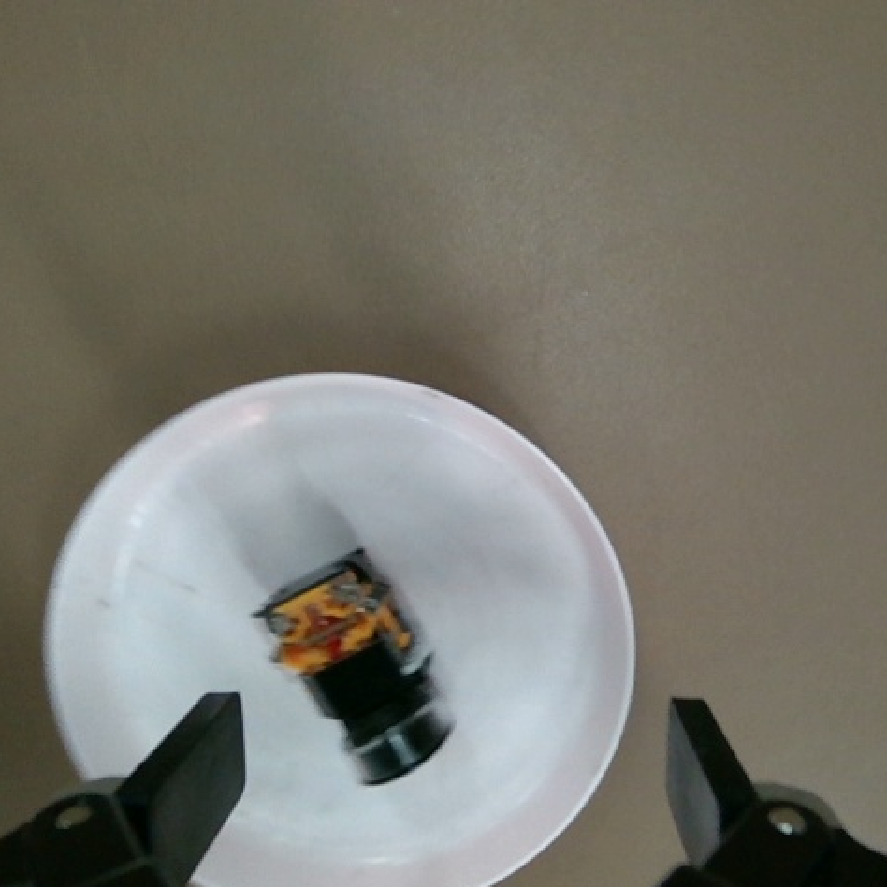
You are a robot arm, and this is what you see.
The gripper's remaining advance to be level with the white plate seen at column 277, row 476 is 72 millimeters.
For the arm to point straight at the white plate seen at column 277, row 476, its up/down shift in the gripper's own frame is 44 millimeters up.
To line the gripper up with the white plate seen at column 277, row 476, it needs to move 62 millimeters left.
